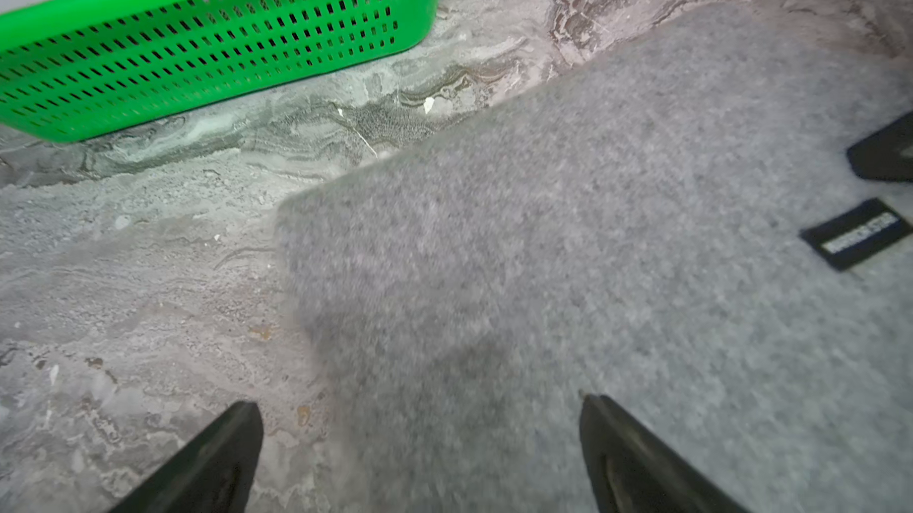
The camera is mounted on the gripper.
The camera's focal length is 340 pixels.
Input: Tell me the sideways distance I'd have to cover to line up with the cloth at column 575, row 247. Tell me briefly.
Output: Probably 8.2 cm to the right.
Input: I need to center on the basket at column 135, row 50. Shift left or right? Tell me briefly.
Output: It's left for the basket at column 135, row 50.
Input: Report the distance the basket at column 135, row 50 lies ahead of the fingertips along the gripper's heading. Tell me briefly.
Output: Roughly 13.8 cm ahead of the tips.
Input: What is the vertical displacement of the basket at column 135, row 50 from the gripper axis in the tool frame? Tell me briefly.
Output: Moving 8.1 cm up aligns it.
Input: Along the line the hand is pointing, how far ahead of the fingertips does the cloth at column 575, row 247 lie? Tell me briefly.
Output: About 9.3 cm along the axis.
